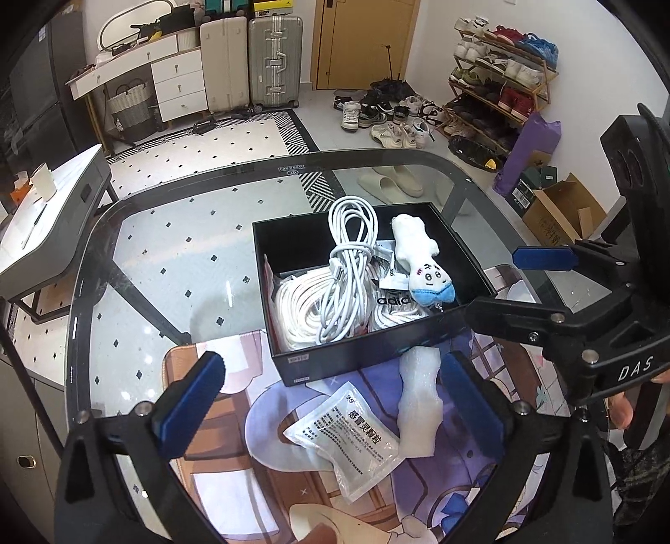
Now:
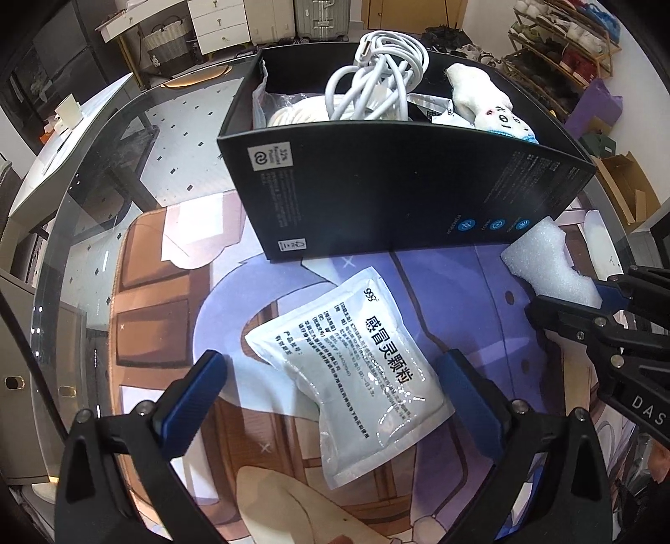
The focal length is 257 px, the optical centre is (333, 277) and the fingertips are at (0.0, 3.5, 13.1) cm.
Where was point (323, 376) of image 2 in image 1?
[332, 447]
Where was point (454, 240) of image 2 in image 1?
[398, 355]
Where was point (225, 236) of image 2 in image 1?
[251, 370]
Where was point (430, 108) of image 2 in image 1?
[379, 256]
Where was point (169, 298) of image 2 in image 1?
[221, 413]
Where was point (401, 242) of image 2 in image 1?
[364, 363]
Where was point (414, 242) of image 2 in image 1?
[372, 362]
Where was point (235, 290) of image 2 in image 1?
[267, 405]
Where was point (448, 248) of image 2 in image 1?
[393, 360]
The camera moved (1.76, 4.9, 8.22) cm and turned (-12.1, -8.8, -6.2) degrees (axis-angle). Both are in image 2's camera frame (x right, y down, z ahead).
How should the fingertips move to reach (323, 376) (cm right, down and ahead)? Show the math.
Same point in image 1: (332, 447)
Lens distortion: too large to triangulate
Depth by eye ~ 9.2 cm
Right of the camera = (x - centre x) * depth / focal length = (323 - 333) * 9.2 / 257 = -0.4 cm
Down from the camera = (y - centre y) * depth / focal length = (376 - 277) * 9.2 / 257 = 3.5 cm
Offset = (right, down, depth) - fingertips = (-0.4, 3.5, 9.2) - (0.0, 3.5, 13.1) = (-0.4, 0.0, -3.9) cm
Between the fingers? maybe
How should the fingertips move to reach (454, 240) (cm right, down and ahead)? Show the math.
Same point in image 1: (398, 355)
Lens distortion: too large to triangulate
Depth by eye ~ 12.3 cm
Right of the camera ~ 6.3 cm
Down from the camera ~ -2.0 cm
Offset = (right, down, depth) - fingertips = (6.3, -2.0, 12.3) - (0.0, 3.5, 13.1) = (6.3, -5.5, -0.8) cm
Between the fingers? no
